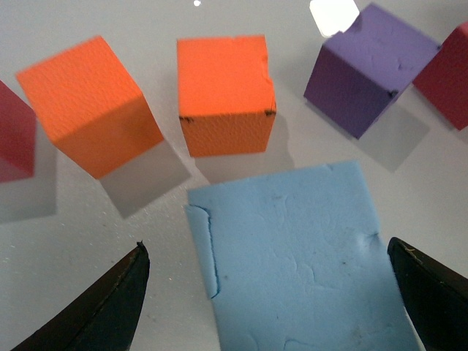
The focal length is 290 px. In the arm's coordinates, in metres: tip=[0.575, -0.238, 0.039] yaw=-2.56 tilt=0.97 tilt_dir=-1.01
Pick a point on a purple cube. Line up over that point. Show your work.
Purple cube: pixel (366, 65)
Where the gripper would land: (259, 241)
Offset right in the image ≈ 0.077 m
Offset up in the image ≈ 0.123 m
Image right, in the arm's axes = (cos(yaw), sin(yaw)) = (cos(-2.56), sin(-2.56)) = (-0.836, -0.549)
Image up, in the arm's axes = (-sin(yaw), cos(yaw)) = (0.549, -0.836)
Move = offset right * image right + offset up * image up = 0.077 * (-0.836, -0.549) + 0.123 * (0.549, -0.836) = (0.003, -0.145) m
Target = tip + move = (0.575, -0.238) + (0.003, -0.145) = (0.578, -0.383) m
Length of the move = sqrt(0.003^2 + (-0.145)^2) = 0.145 m
Lined up before moving (within 0.02 m)? 0.145 >= 0.02, so no
